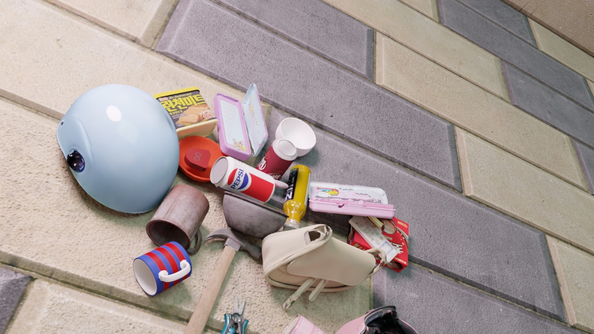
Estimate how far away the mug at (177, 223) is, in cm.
98.7
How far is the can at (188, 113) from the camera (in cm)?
114.4
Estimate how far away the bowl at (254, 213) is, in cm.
104.9
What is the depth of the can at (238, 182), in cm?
109.2
